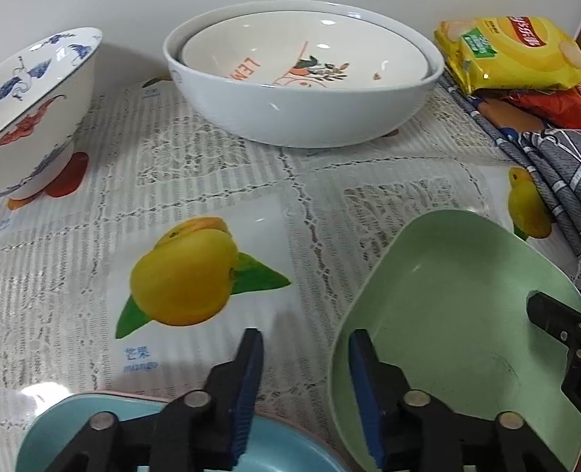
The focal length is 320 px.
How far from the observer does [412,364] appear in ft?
0.430

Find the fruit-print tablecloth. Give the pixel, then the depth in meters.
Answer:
(185, 187), 0.190 meters

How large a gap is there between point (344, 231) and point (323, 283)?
0.033m

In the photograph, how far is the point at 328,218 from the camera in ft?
0.578

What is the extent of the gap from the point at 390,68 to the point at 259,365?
0.240 metres

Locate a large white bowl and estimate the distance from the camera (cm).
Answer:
(305, 113), 15.3 cm

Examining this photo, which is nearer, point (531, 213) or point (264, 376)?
point (264, 376)

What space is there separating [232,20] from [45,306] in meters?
0.258

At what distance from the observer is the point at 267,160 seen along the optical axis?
8.14 inches

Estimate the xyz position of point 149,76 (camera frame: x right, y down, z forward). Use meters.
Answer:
(-0.144, -0.163, 0.274)

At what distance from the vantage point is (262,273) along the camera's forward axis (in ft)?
0.509

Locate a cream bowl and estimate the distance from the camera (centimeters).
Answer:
(305, 50), 26.4 centimeters

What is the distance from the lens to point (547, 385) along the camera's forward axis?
4.79 inches

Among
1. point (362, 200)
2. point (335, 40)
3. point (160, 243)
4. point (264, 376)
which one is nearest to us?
point (264, 376)

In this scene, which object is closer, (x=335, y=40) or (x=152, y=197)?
(x=152, y=197)

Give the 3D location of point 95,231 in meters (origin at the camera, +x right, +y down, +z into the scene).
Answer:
(-0.119, -0.004, 0.170)

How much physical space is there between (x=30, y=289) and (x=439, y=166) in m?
0.279

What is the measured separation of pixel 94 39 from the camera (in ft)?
0.578

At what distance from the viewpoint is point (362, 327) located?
0.421 feet

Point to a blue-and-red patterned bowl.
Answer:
(13, 109)

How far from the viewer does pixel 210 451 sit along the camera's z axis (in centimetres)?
6.1
